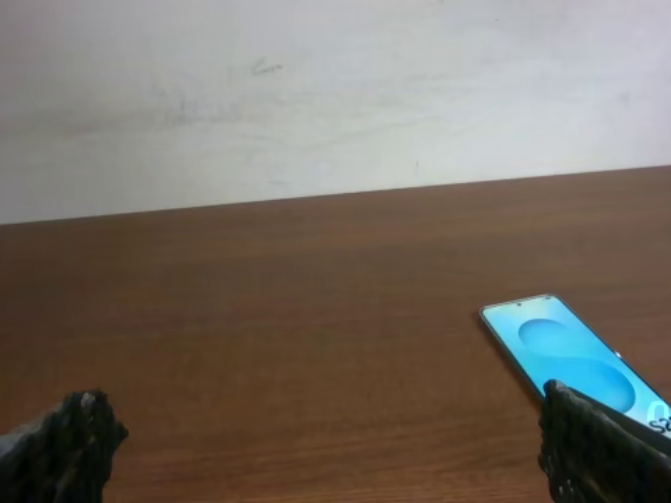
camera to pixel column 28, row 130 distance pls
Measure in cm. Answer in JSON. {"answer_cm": 57.0}
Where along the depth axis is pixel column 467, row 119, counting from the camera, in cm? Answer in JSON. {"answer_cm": 58.3}
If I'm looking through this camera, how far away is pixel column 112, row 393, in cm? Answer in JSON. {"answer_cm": 34.0}
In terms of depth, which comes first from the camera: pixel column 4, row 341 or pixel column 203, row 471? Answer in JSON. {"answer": "pixel column 203, row 471"}
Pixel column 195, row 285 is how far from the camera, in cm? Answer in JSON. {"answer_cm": 46.0}
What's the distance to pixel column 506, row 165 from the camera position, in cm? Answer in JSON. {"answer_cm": 61.7}
